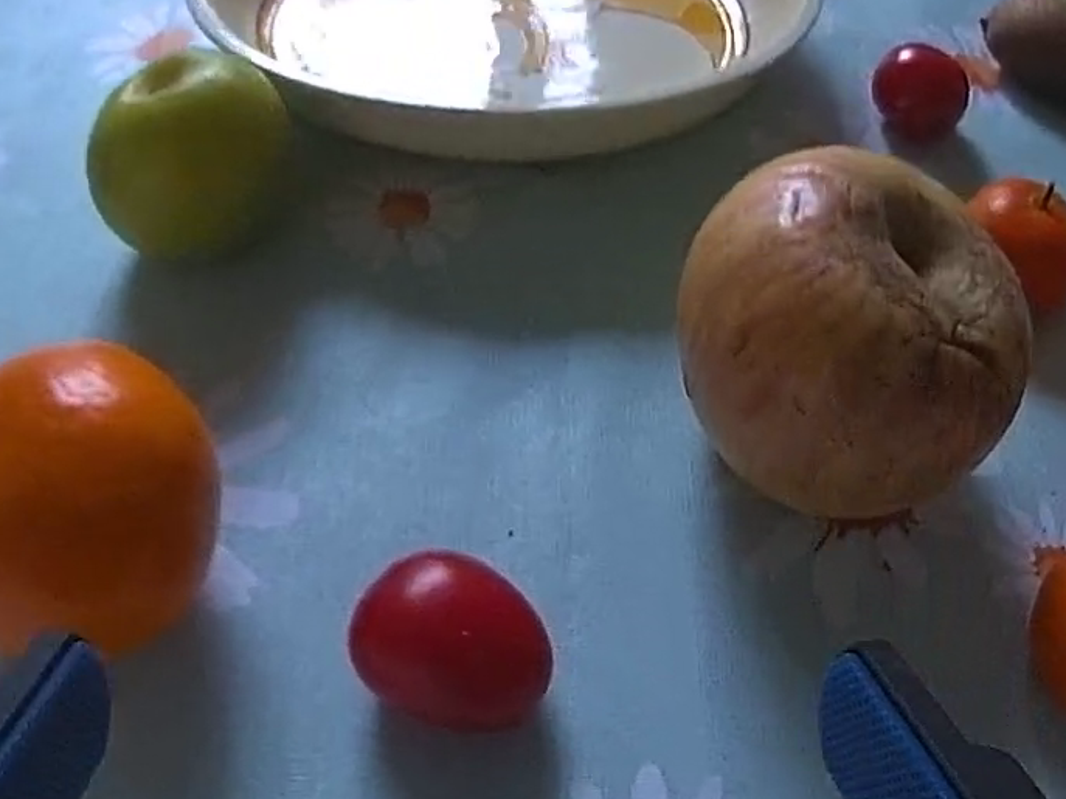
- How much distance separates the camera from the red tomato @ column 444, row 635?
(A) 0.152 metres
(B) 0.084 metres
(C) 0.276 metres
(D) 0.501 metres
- A
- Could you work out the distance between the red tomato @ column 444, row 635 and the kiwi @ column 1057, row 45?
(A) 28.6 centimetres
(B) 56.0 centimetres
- A
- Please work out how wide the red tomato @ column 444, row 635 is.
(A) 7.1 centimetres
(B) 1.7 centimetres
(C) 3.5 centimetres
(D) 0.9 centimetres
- C
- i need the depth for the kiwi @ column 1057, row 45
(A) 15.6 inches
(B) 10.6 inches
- B
